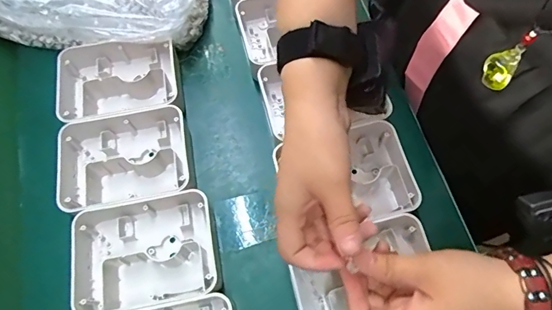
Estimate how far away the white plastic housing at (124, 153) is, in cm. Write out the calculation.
Edges: (57, 170), (186, 147)
Actual span ≈ 13.7 cm
Span in pixels = √((186 - 57)² + (170 - 147)²) = 131 px
Focal length ≈ 410 px
Distance = focal length × actual span / span in pixels = 410 × 13.7 / 131 = 42.9 cm
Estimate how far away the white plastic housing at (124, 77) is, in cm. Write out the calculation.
Edges: (56, 87), (176, 70)
Actual span ≈ 13.7 cm
Span in pixels = √((176 - 56)² + (87 - 70)²) = 121 px
Distance = focal length × actual span / span in pixels = 410 × 13.7 / 121 = 46.4 cm
